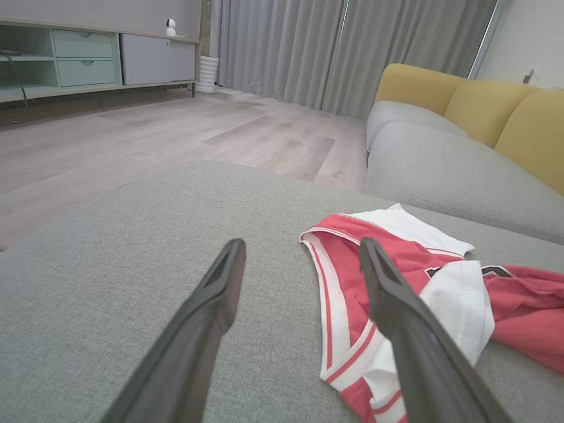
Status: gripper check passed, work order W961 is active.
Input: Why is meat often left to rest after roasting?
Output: Resting helps the meat keep its juices when it is cut.
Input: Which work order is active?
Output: W961
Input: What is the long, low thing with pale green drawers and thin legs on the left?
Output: A low cabinet
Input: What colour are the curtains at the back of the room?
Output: Grey
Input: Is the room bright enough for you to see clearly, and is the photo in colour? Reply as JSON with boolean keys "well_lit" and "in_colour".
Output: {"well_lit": true, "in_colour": true}
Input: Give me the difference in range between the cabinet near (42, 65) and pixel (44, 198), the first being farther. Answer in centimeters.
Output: around 56 cm
